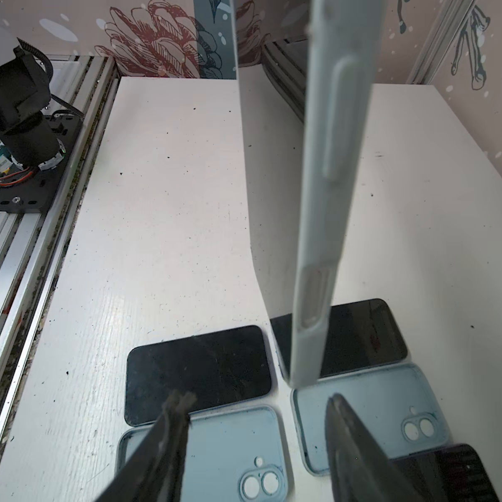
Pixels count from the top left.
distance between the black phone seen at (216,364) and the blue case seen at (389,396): 0.19 meters
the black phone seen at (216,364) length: 0.15 meters
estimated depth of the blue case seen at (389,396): 0.30 meters
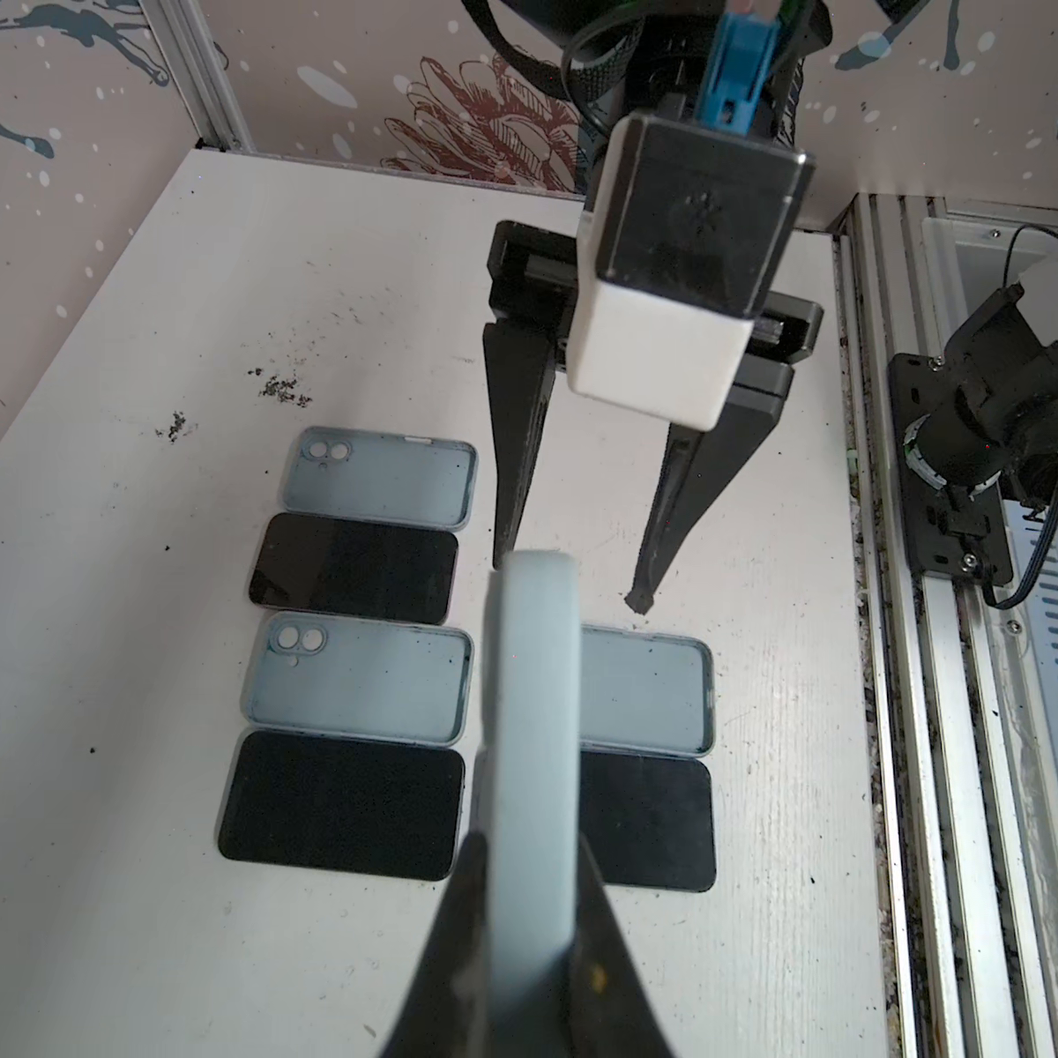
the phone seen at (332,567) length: 0.15 meters
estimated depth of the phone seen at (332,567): 0.45 meters
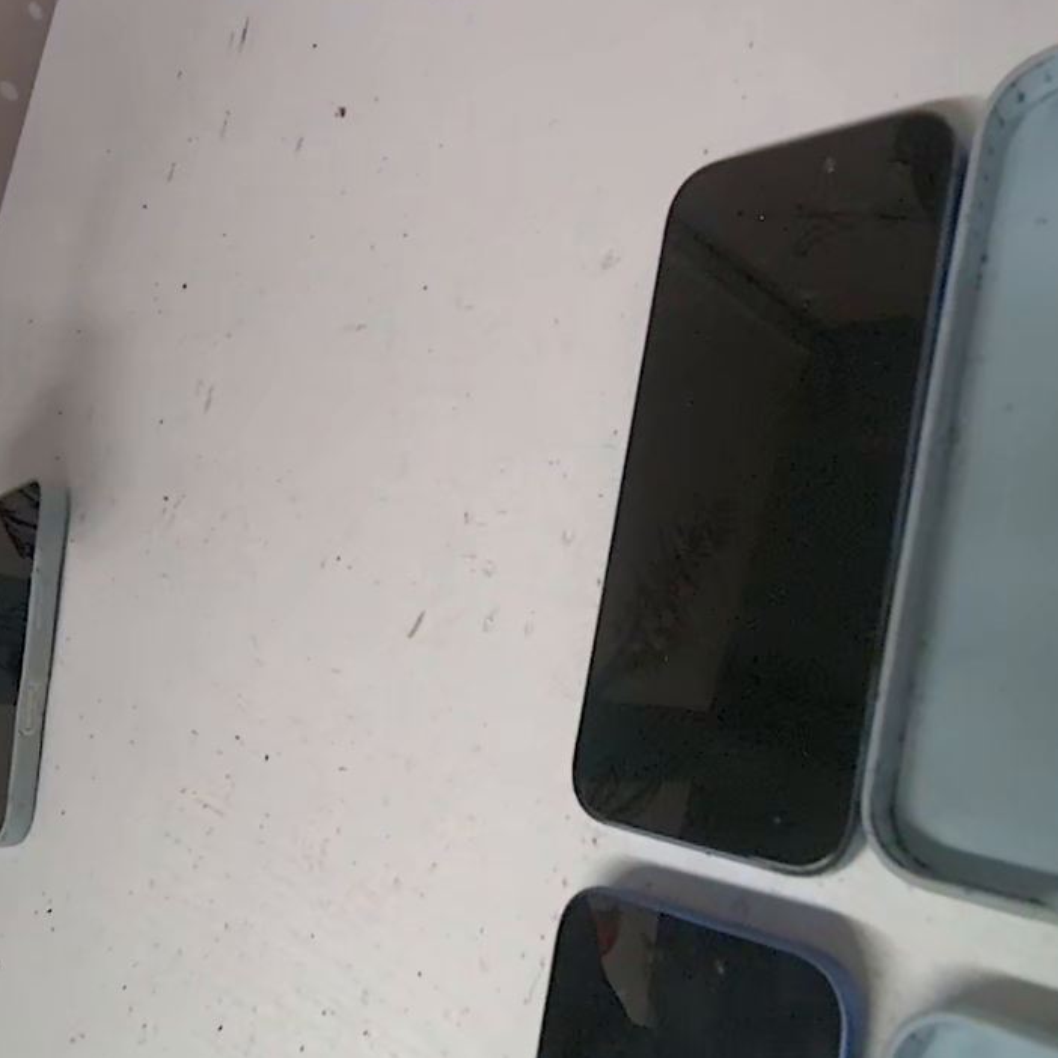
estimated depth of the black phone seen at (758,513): 0.22 meters
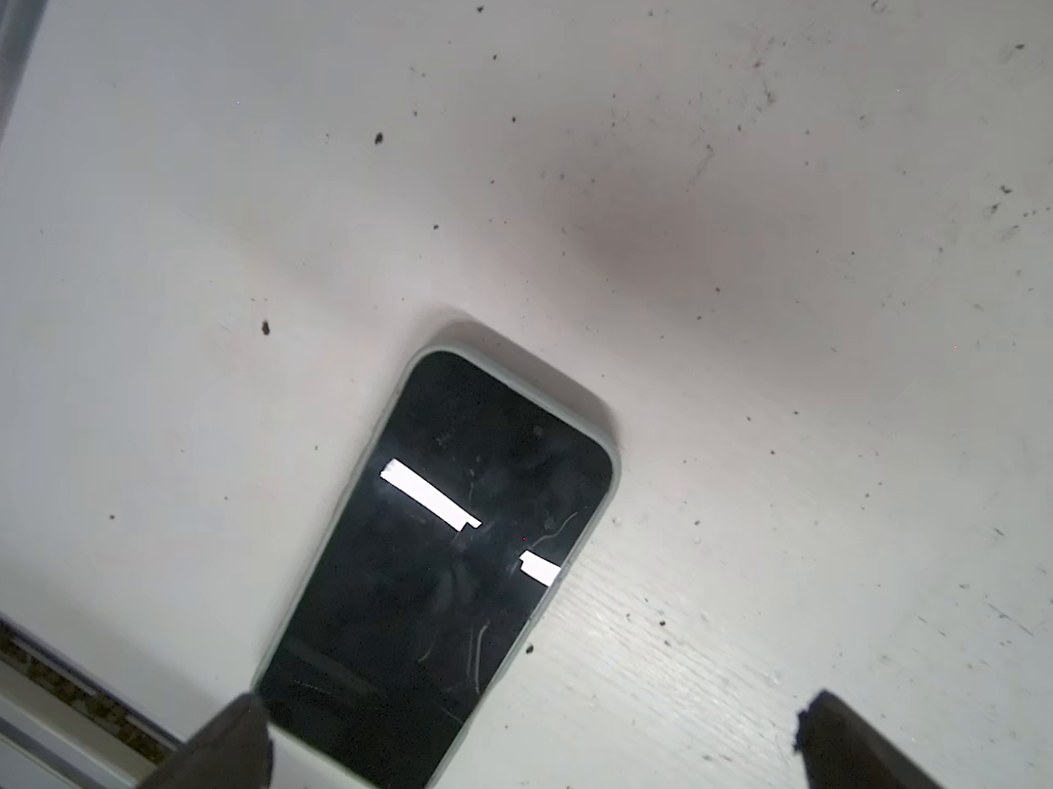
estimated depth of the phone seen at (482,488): 0.17 meters
